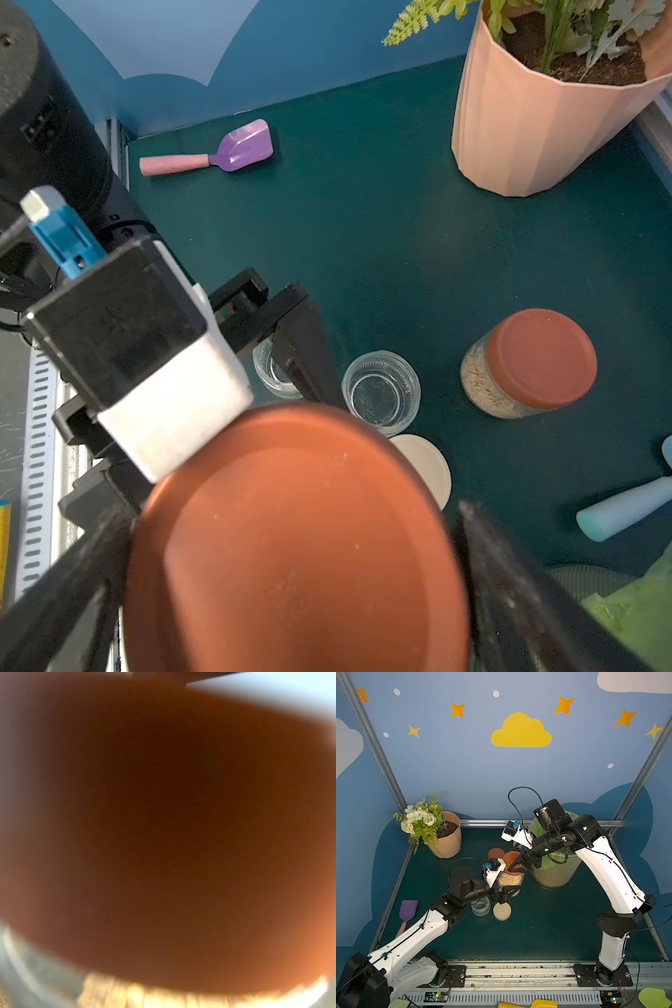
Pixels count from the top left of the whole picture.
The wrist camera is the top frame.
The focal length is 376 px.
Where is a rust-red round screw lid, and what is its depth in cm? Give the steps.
Location: (283, 500)
Edges: (135, 537), (448, 537)
Size in the image = 448 - 135 = 313 px
Physical size: about 6.6 cm
Depth = focal length * physical size / size in the image = 376 * 6.6 / 313 = 7.9 cm
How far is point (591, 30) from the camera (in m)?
0.39
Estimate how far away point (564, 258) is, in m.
0.47
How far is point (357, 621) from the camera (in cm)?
7.5
